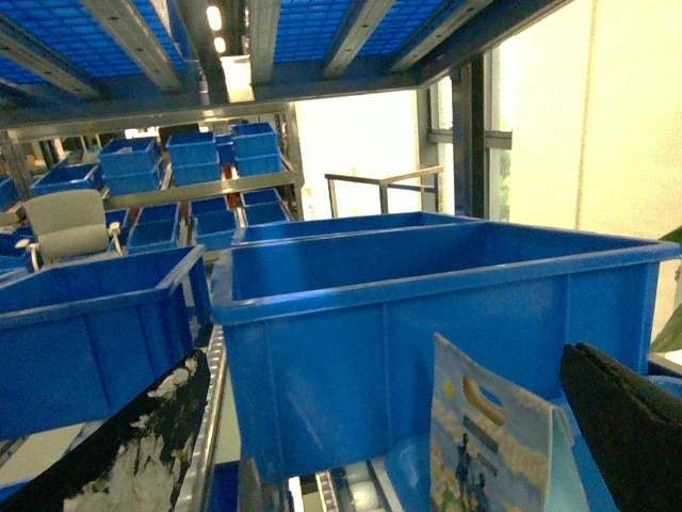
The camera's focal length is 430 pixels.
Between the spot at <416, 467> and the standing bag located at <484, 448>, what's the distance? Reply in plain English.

approx 13.4cm

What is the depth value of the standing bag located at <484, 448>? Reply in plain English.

Looks like 26.4cm.

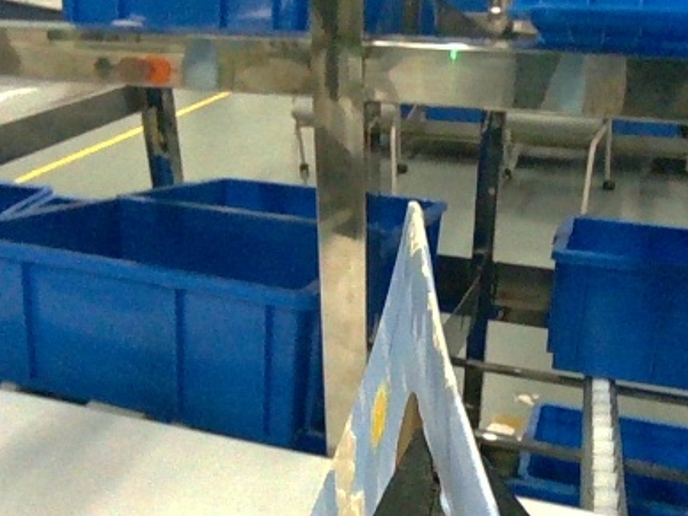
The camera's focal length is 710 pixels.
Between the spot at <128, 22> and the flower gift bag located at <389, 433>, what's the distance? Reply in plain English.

approx 82.5cm

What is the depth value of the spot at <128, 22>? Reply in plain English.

Looks like 84.8cm.

